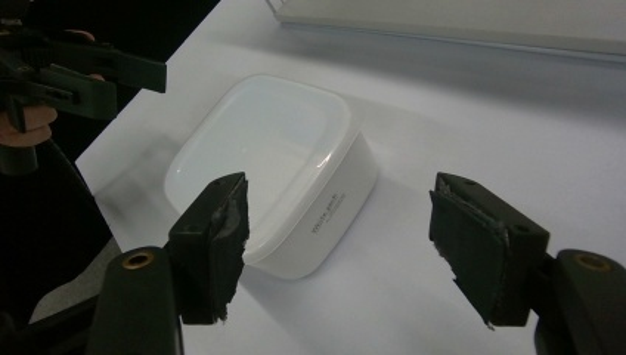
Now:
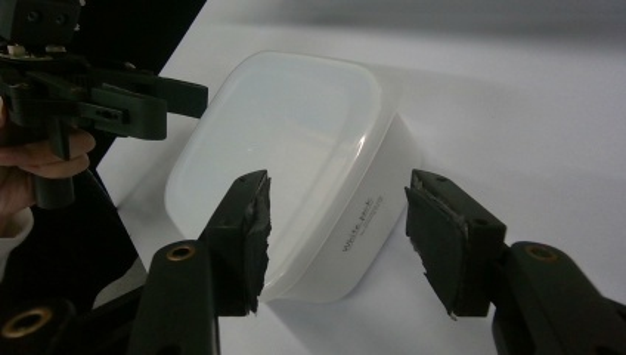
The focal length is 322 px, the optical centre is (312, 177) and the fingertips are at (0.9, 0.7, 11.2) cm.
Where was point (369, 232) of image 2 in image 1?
[334, 220]
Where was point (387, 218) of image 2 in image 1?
[349, 211]
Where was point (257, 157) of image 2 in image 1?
[247, 159]
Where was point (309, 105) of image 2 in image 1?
[293, 123]
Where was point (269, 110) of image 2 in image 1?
[261, 122]
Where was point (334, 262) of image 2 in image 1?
[304, 241]
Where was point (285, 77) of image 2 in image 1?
[277, 98]
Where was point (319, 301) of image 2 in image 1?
[287, 277]
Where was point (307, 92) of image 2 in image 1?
[293, 112]
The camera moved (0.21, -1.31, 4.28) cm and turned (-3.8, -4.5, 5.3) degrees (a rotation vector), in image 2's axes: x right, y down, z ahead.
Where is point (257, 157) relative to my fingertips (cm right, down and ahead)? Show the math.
Match in image 1: (247, 159)
Lens distortion: small, but the parallax is too slight for a reliable depth
Estimated depth ≈ 15.6 cm
Right of the camera = (x − centre x) × depth / focal length = (257 − 312) × 15.6 / 322 = -2.7 cm
Down from the camera = (y − centre y) × depth / focal length = (157 − 177) × 15.6 / 322 = -1.0 cm
Offset = (right, down, depth) − fingertips = (-2.7, -1.0, 15.6) − (0.9, 0.7, 11.2) = (-3.6, -1.7, 4.4) cm
If I closed now, would that point be between the fingertips? no
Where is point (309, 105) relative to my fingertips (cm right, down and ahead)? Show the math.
Match in image 1: (293, 123)
Lens distortion: small
With the camera's turn undone = (293, 123) rotated by (3.8, 4.5, -5.3) degrees = (312, 102)
Disparity in x = 312 − 309 = 3 px, too small to triangulate
Estimated depth ≈ 14.7 cm
Right of the camera = (x − centre x) × depth / focal length = (309 − 312) × 14.7 / 322 = -0.1 cm
Down from the camera = (y − centre y) × depth / focal length = (105 − 177) × 14.7 / 322 = -3.3 cm
Offset = (right, down, depth) − fingertips = (-0.1, -3.3, 14.7) − (0.9, 0.7, 11.2) = (-1.0, -4.0, 3.5) cm
If I closed now, would that point be between the fingertips? no
